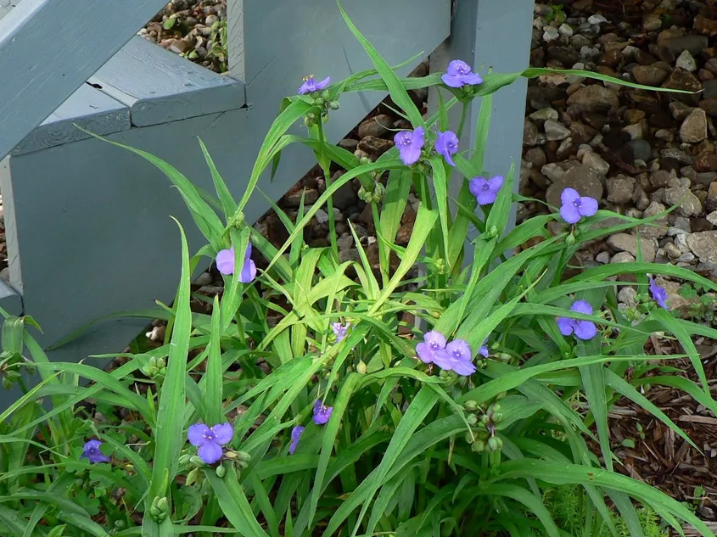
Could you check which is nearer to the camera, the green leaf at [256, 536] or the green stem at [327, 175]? The green leaf.
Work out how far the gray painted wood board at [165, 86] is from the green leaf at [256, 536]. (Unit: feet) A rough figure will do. 2ft.
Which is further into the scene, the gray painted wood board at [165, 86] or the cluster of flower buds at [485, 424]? The gray painted wood board.
